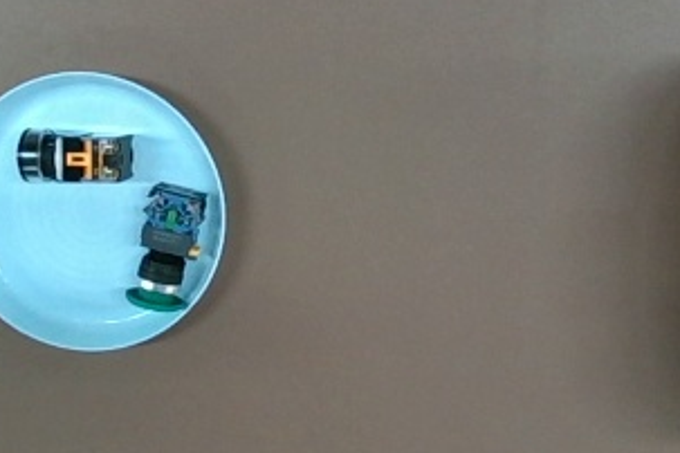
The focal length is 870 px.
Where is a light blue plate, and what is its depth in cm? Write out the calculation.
Pixel: (50, 252)
Endpoints: (86, 72), (86, 348)
Apparent size = 348 - 72 = 276 px
Real size: about 18.3 cm
Depth = focal length * real size / apparent size = 870 * 18.3 / 276 = 57.7 cm
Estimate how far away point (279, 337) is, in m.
0.586
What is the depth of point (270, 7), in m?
0.558
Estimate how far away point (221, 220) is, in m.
0.560
